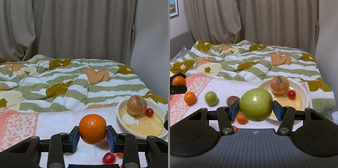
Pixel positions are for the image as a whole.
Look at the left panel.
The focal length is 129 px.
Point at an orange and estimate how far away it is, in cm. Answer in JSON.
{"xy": [92, 129], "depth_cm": 13.4}
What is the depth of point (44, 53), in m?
1.325
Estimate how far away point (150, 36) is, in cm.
103.3
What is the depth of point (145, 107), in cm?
40.9
